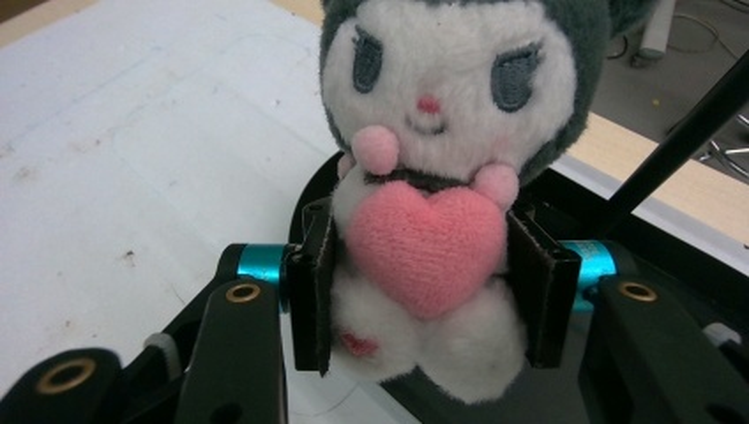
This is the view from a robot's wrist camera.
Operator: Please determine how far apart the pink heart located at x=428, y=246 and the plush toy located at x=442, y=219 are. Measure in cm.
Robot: 0.5cm.
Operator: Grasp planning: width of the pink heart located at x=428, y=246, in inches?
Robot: 0.9in.
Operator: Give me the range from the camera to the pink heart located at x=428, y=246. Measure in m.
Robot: 0.057m.
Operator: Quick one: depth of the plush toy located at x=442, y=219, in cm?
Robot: 5.8cm.
